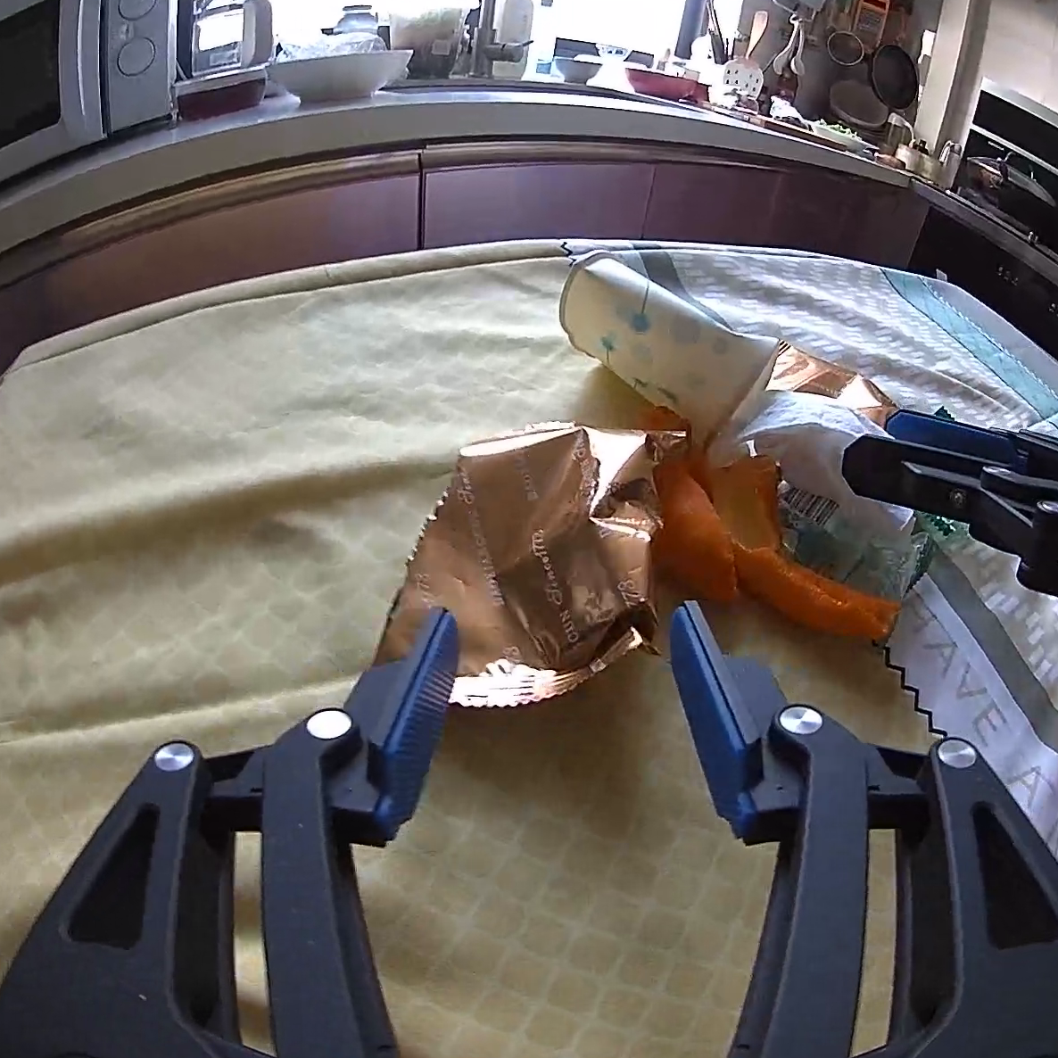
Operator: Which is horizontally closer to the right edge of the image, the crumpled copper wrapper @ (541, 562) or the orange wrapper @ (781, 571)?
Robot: the orange wrapper
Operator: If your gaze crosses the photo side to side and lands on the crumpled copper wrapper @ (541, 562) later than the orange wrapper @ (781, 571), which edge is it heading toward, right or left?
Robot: left
